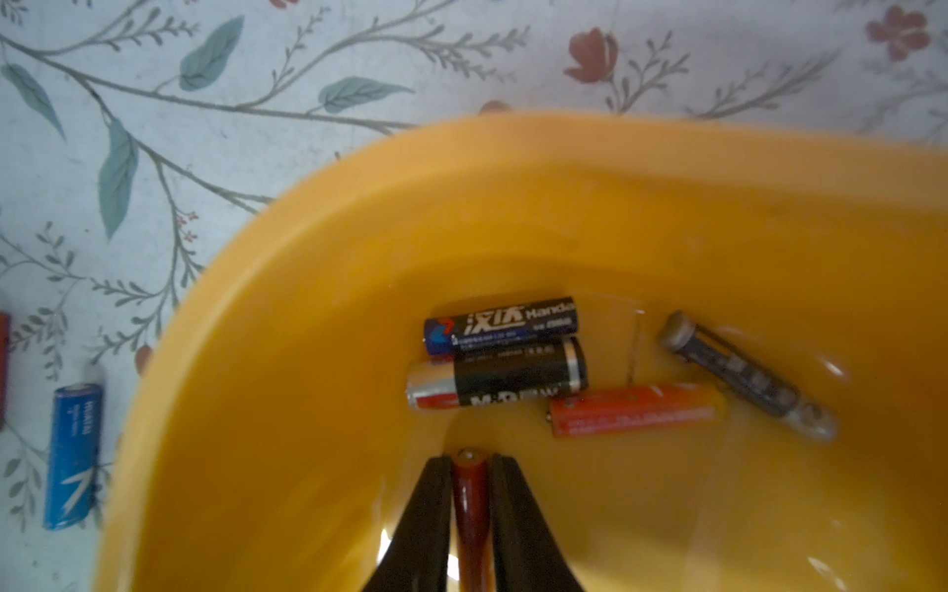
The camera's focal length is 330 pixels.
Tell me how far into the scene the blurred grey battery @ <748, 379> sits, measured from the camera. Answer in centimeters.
Somewhere near 8.7 centimeters.
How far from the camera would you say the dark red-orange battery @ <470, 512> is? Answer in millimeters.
The depth is 79 millimeters.
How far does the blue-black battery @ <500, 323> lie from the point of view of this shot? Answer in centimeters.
Looks like 9.2 centimeters.
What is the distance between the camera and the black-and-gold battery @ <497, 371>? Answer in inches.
Approximately 3.5 inches.
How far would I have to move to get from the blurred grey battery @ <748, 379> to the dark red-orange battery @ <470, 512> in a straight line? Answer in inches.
approx 3.1 inches
